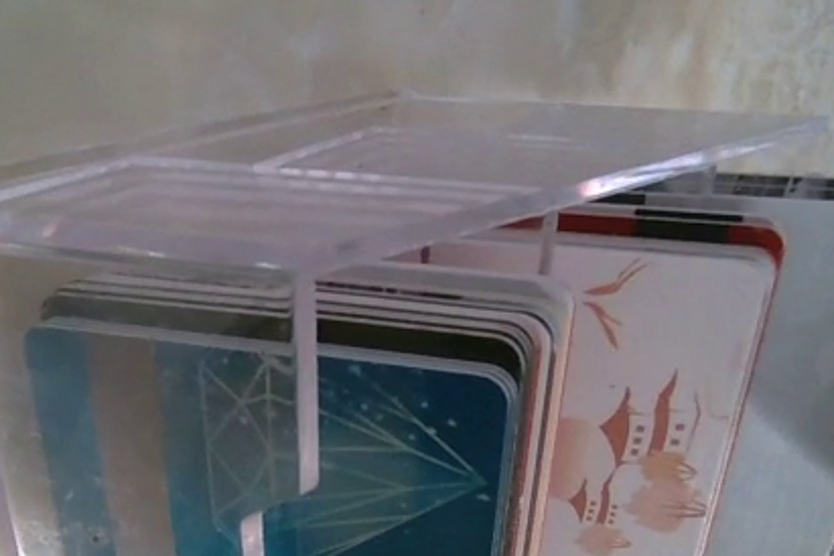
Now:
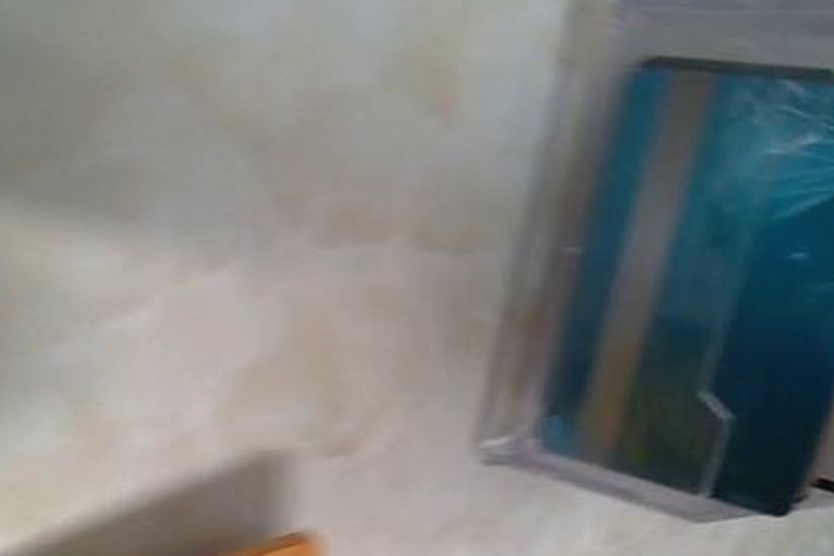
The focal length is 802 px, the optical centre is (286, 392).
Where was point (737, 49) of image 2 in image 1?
[175, 285]
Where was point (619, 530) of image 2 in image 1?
out of view
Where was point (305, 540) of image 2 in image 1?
out of view
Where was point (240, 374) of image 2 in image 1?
out of view
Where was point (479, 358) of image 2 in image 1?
out of view
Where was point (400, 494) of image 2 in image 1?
out of view
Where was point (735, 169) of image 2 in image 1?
[231, 489]
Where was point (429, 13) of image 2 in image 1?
out of view
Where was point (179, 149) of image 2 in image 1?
out of view
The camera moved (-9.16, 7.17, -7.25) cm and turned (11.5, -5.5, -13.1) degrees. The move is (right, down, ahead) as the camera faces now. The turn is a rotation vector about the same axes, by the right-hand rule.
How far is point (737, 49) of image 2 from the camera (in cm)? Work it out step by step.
Same point in image 1: (175, 285)
Lens distortion: small
Corrected for the turn = (175, 285) rotated by (-11.5, 5.5, 13.1) degrees = (261, 432)
Shift in x = 261 − 737 = -476 px
Pixels from centre = 261 − 286 = -25 px
Depth = (focal length × move right − pixels from centre × move ahead) / shift = (802 × (-9.16) − (-25) × (-7.25)) / (-476) = (-7346.32 − 181.25) / (-476) = -7527.57 / (-476) = 15.8 cm
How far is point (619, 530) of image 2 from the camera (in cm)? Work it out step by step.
Same point in image 1: out of view, so can't triangulate
Depth by eye ≈ 25.1 cm
